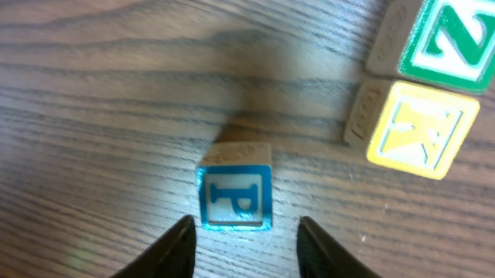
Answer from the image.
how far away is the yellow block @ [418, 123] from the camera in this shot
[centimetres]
8.6 cm.
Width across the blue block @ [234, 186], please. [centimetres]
2.6 cm.
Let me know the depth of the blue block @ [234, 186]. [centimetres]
8.9 cm.
